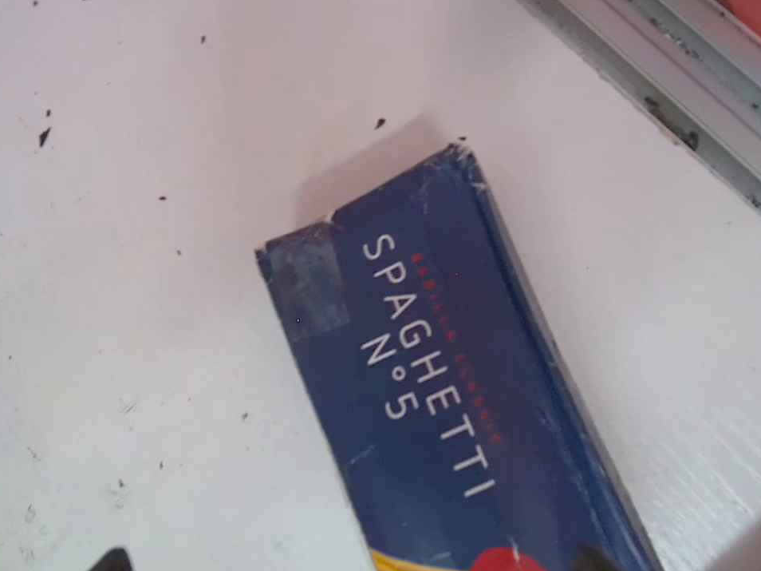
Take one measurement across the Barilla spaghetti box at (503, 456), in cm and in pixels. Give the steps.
Actual span: about 6.5 cm
Edge pixels: (359, 522), (585, 420)
Span in pixels = sqrt((585 - 359)^2 + (522 - 420)^2) = 248 px
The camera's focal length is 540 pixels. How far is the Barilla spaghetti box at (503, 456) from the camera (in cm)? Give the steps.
Distance from the camera = focal length * actual span / span in pixels = 540 * 6.5 / 248 = 14.2 cm
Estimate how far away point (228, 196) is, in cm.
19.9
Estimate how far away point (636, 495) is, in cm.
16.4
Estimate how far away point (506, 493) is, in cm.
13.7
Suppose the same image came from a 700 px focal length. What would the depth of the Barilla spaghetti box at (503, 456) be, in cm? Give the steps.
Distance from the camera = focal length * actual span / span in pixels = 700 * 6.5 / 248 = 18.3 cm
